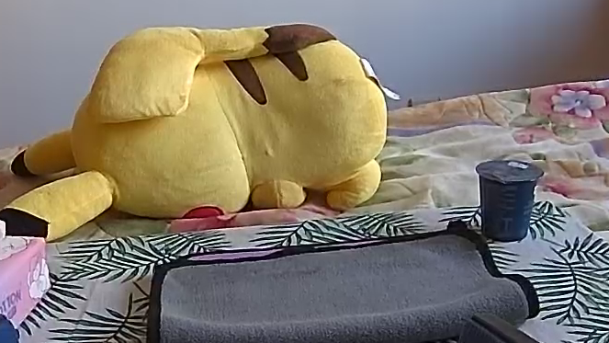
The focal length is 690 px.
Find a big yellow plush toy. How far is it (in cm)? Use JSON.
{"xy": [265, 116], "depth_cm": 80.5}
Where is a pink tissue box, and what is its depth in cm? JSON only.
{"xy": [9, 286], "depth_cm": 51.2}
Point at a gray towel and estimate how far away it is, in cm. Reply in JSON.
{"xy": [306, 302], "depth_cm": 52.7}
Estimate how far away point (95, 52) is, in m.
1.780
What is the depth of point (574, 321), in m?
0.483
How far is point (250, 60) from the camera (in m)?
0.826
